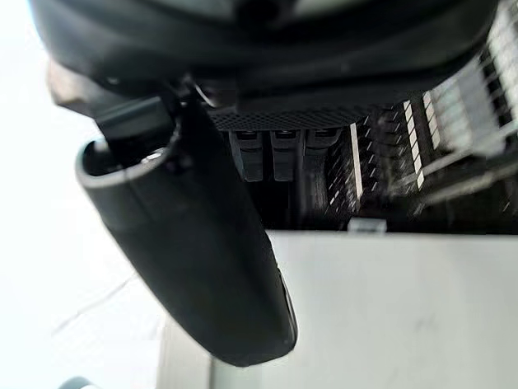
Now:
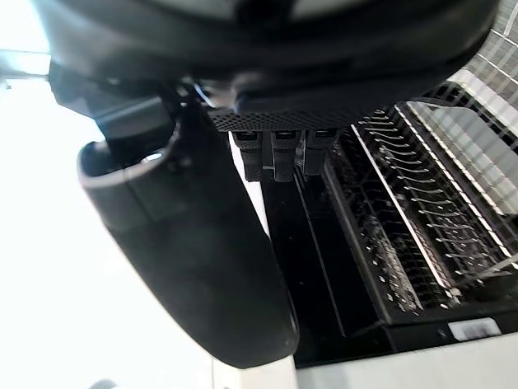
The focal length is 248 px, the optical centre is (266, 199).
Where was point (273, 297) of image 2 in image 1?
on the gripper
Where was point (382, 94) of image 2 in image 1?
on the gripper
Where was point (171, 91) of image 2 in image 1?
on the gripper
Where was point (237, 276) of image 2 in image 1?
on the gripper
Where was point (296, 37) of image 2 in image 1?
on the gripper
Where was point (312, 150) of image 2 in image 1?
on the gripper
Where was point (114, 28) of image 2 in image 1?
on the gripper
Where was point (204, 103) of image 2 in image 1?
on the gripper
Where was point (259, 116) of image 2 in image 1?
on the gripper
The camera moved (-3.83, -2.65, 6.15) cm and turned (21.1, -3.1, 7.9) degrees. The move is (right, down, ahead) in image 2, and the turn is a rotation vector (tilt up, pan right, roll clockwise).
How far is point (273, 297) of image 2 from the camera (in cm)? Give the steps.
Match in image 1: it moves with the camera, so can't triangulate
Estimated depth ≈ 6.9 cm
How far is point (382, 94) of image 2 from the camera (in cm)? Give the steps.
Match in image 1: it moves with the camera, so can't triangulate
Estimated depth ≈ 5.5 cm
